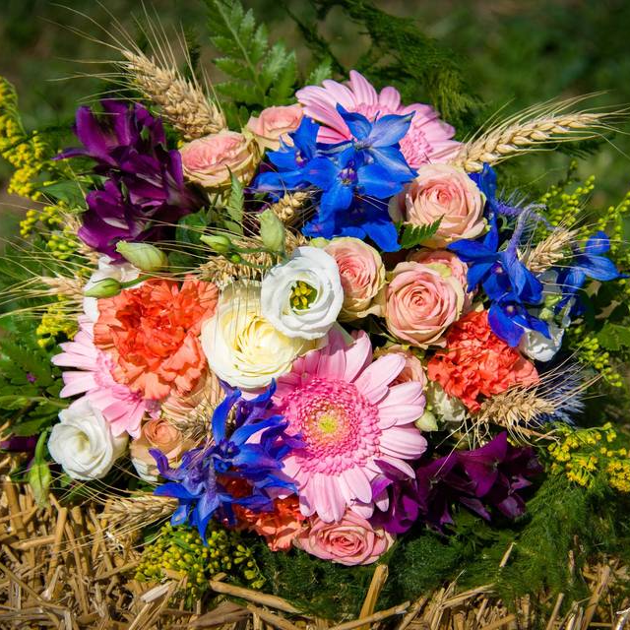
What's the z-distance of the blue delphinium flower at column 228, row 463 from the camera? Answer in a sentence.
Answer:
The blue delphinium flower at column 228, row 463 sits about 52.1 cm away.
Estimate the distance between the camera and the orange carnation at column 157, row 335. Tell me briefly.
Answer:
Roughly 53.3 cm.
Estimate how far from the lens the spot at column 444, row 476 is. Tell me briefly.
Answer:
Around 56.2 cm.
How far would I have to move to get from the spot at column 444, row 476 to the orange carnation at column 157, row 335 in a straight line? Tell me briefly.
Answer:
~18.5 cm
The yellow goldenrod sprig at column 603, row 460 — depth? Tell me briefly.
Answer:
55.7 cm or so.
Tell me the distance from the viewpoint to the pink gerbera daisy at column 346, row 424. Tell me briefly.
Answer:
Approximately 54.9 cm.
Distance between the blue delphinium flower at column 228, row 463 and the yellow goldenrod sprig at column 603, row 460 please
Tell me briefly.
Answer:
Somewhere around 21.7 cm.
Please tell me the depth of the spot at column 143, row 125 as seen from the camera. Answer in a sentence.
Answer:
Its depth is about 56.6 cm.
